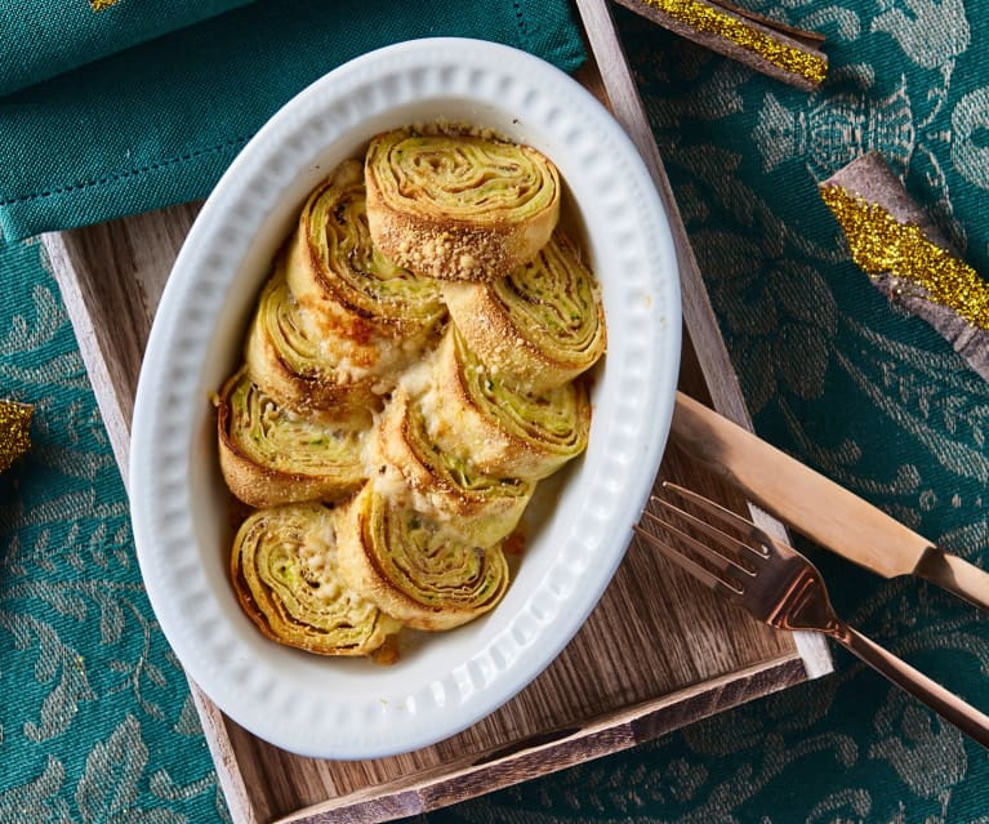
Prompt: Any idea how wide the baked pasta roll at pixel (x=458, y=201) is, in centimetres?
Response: approx. 6.2 centimetres

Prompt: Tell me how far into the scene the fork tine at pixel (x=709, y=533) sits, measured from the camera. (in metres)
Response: approx. 0.539 metres

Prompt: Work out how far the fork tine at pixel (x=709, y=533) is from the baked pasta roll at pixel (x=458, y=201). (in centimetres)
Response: approx. 14.1 centimetres

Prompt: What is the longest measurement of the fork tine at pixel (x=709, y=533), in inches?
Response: approx. 1.7 inches

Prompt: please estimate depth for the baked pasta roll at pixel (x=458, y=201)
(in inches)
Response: approx. 20.1 inches

